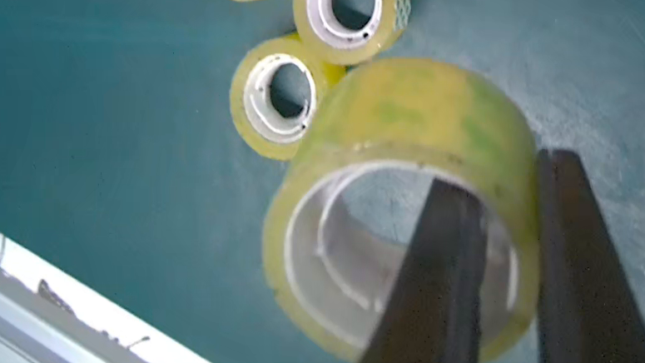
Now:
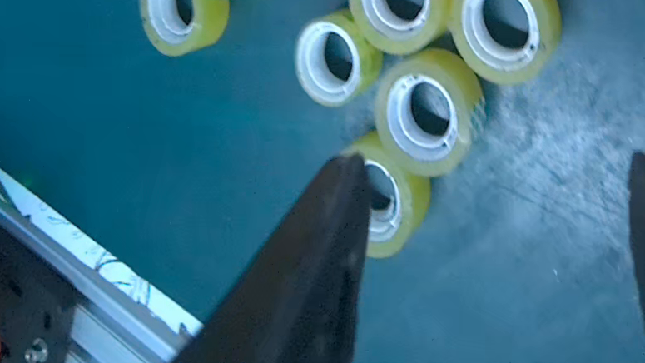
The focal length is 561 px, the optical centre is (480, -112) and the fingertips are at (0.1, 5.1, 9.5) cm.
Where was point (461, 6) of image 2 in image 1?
out of view
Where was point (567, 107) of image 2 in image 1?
out of view
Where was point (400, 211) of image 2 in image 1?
[314, 105]
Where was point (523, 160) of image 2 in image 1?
[448, 50]
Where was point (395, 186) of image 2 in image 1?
[311, 81]
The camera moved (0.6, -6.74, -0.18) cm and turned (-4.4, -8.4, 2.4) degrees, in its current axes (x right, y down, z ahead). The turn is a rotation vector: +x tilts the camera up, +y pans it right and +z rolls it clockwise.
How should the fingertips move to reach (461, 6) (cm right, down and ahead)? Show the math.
Same point in image 1: out of view, so can't triangulate
Depth by eye: about 25.0 cm
Right of the camera: about -0.8 cm
Down from the camera: about 4.9 cm
Offset = (right, down, depth) - fingertips = (-0.8, 4.9, 25.0) - (0.1, 5.1, 9.5) = (-0.9, -0.2, 15.5) cm
Between the fingers? no
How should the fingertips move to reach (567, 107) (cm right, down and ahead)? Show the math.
Same point in image 1: out of view, so can't triangulate
Depth by eye: about 25.0 cm
Right of the camera: about 3.9 cm
Down from the camera: about 9.1 cm
Offset = (right, down, depth) - fingertips = (3.9, 9.1, 25.0) - (0.1, 5.1, 9.5) = (3.8, 4.0, 15.5) cm
Between the fingers? no
